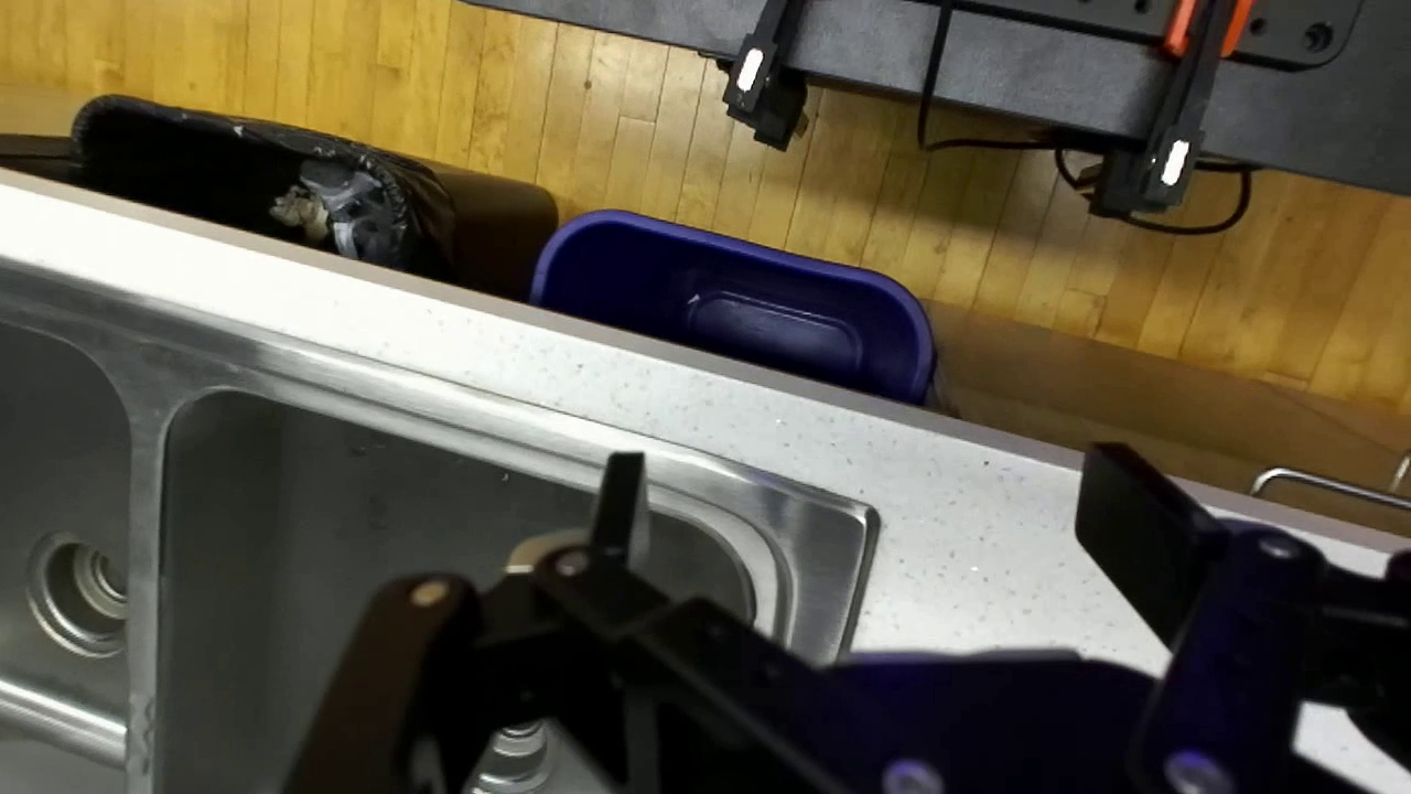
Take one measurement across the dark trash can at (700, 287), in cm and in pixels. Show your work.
Physical size ≈ 37.3 cm
Edge pixels: (546, 247), (934, 349)
Size in the image = √((934 - 546)² + (349 - 247)²) = 401 px
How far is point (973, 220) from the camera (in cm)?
114.8
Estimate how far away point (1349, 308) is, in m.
1.084
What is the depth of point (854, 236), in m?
1.186
